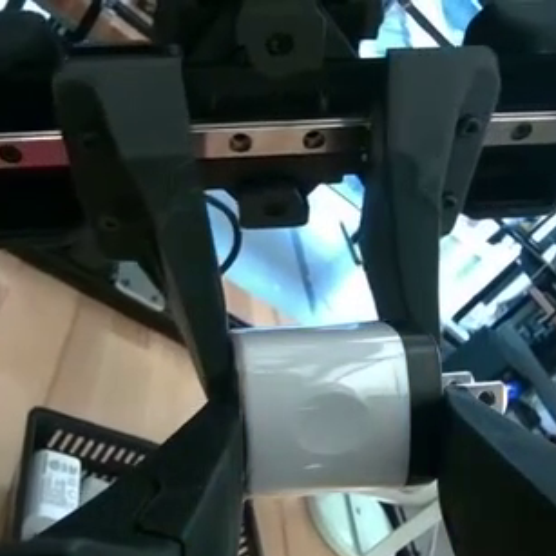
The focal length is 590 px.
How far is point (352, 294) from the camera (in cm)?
361.5
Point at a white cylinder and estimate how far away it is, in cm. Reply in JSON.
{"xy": [323, 373], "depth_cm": 10.0}
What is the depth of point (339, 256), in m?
4.028
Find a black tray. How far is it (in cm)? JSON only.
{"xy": [109, 451], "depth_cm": 36.2}
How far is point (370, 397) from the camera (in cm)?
10.0
